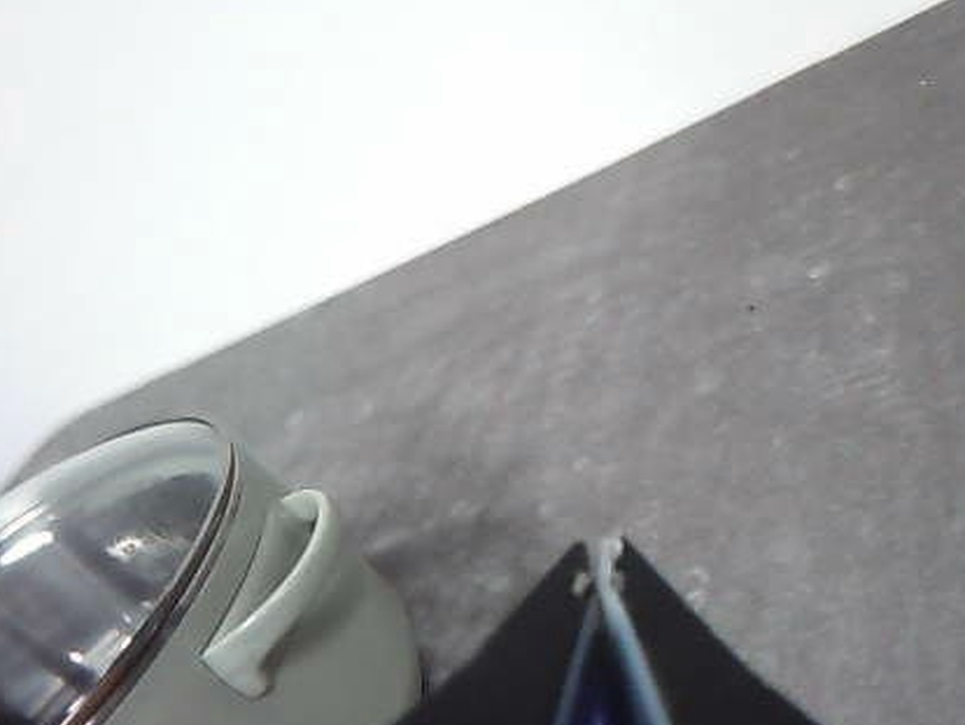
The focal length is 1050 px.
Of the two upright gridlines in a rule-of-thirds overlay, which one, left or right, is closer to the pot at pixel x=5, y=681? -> Left
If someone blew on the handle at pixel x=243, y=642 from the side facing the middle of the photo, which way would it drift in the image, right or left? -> Left
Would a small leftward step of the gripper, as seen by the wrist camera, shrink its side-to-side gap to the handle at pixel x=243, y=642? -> Yes
